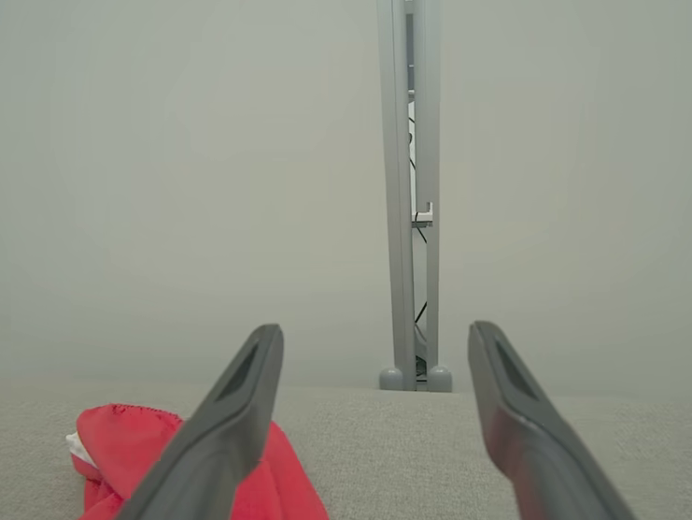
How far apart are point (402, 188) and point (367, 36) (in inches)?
8.19

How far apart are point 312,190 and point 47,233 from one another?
0.46 metres

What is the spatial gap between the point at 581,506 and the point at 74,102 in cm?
82.1

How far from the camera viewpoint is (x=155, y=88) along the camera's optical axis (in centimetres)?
67.5

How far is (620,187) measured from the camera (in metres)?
0.60

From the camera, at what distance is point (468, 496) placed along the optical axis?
0.29m

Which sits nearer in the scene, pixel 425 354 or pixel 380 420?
pixel 380 420

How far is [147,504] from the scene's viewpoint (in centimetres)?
6.3

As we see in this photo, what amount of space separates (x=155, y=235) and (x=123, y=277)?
9.8 centimetres

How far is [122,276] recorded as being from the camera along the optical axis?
77.5 centimetres

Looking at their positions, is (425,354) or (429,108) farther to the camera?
(425,354)

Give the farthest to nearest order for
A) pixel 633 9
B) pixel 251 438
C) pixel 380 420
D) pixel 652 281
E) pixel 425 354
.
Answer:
pixel 425 354, pixel 652 281, pixel 633 9, pixel 380 420, pixel 251 438

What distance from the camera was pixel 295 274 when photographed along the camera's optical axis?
0.72 m

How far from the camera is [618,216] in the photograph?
61.2 centimetres

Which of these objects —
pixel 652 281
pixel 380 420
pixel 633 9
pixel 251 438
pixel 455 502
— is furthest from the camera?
pixel 652 281

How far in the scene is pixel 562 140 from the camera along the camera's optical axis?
1.970 feet

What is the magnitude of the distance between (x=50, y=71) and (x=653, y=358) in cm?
98.8

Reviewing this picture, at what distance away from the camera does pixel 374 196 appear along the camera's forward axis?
668mm

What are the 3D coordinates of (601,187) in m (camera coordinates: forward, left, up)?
(0.606, -0.345, 0.097)

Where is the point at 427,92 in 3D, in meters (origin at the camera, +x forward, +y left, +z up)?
(0.622, -0.110, 0.227)

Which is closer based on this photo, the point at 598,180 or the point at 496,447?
the point at 496,447

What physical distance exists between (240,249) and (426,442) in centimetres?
46.1

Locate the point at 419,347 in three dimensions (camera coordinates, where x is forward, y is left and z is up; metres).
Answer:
(0.750, -0.120, -0.143)
